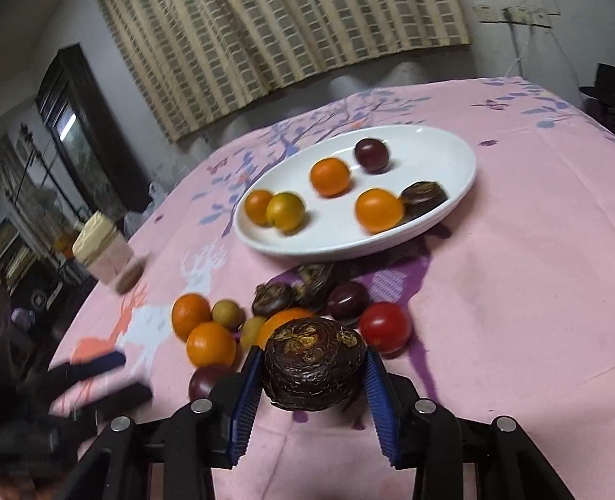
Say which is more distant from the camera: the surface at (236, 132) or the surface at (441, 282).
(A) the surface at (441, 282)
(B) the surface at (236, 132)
(B) the surface at (236, 132)
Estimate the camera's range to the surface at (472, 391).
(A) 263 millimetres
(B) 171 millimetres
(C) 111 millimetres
(C) 111 millimetres
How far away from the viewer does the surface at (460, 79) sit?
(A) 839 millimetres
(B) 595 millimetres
(A) 839 millimetres
